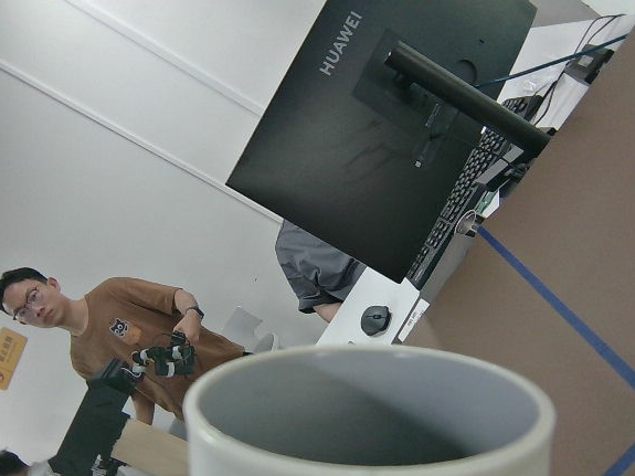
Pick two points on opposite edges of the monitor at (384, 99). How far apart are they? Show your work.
True size ≈ 31.0 cm
Opposite edges: (297, 53), (471, 146)
Apparent size = √((471 - 297)² + (146 - 53)²) = 197 px
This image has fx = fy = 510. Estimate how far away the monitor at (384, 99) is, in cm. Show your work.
Distance = focal length · true size / apparent size = 510 · 31.0 / 197 = 80.3 cm
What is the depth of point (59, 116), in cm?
246.5
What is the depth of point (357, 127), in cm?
76.9
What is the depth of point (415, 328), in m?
0.762
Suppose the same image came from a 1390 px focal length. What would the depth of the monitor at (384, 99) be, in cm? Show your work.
Distance = focal length · true size / apparent size = 1390 · 31.0 / 197 = 218.7 cm
